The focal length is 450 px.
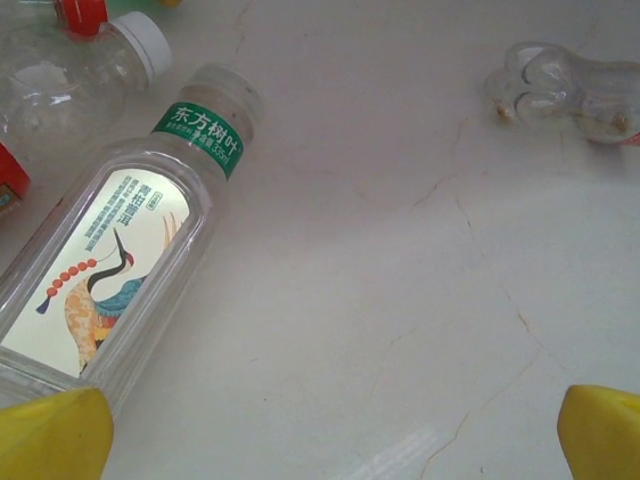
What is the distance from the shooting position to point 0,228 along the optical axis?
0.199 metres

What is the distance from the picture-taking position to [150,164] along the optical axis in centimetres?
17.5

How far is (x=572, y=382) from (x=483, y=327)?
0.268 feet

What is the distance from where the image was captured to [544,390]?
291mm

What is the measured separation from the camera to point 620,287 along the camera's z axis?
0.345 m

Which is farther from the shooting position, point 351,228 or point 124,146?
point 351,228

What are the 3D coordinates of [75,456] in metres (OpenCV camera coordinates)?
(-0.046, 0.041, 0.083)

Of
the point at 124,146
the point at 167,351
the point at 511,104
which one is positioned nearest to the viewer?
the point at 124,146

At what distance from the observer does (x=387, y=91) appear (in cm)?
30.5

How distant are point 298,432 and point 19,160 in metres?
0.174

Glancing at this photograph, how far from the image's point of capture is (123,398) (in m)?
0.160

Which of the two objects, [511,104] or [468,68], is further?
[468,68]

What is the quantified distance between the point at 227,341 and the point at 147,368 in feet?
0.126

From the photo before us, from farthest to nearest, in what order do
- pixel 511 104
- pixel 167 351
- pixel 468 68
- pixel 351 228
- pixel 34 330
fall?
pixel 468 68, pixel 511 104, pixel 351 228, pixel 167 351, pixel 34 330

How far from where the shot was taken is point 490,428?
268 mm

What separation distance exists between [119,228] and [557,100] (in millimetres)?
283

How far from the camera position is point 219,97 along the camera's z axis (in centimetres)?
20.5

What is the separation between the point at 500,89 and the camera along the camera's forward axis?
0.325 meters

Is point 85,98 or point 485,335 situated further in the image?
point 485,335

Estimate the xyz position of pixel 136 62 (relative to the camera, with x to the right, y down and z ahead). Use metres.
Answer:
(-0.082, -0.079, 0.201)

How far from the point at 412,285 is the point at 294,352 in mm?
86

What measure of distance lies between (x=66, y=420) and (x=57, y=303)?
8.1 centimetres

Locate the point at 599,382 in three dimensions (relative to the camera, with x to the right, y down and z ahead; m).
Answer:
(0.199, 0.101, 0.311)
